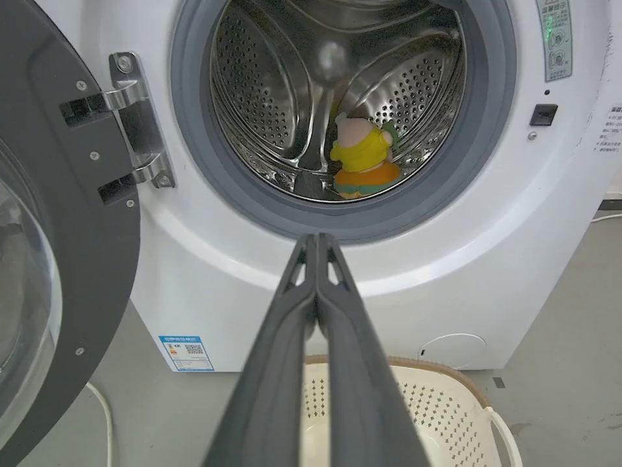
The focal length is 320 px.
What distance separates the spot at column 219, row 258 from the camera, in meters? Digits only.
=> 0.430
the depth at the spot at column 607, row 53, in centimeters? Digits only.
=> 25.2
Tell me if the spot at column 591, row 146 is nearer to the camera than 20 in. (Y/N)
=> Y
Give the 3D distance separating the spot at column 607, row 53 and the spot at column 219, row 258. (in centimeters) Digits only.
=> 46.4
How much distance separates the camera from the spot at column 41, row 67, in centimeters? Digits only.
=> 22.8
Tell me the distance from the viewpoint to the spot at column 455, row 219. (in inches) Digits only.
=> 15.3
